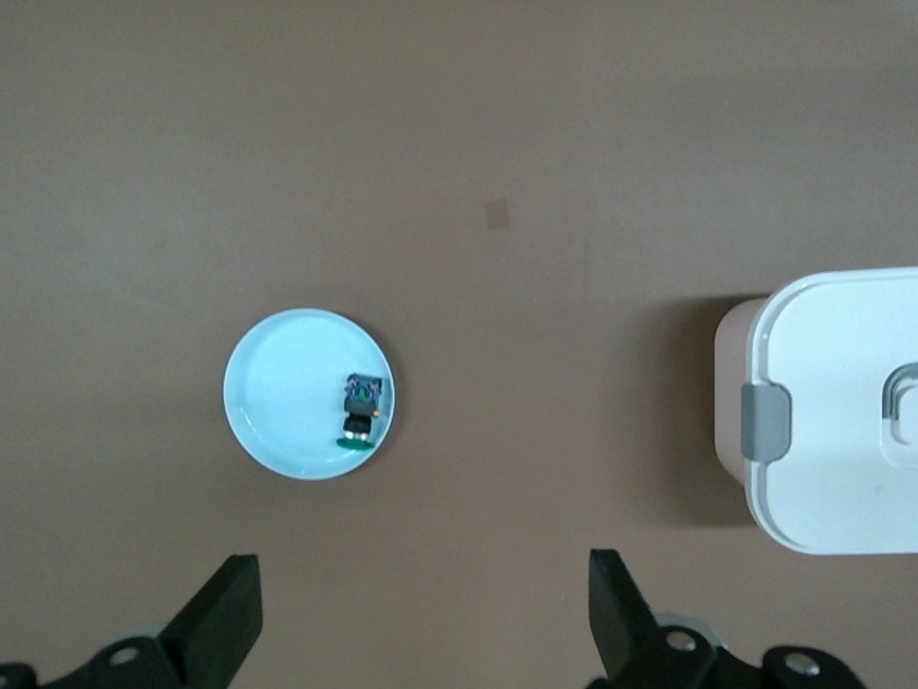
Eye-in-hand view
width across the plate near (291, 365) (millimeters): 183
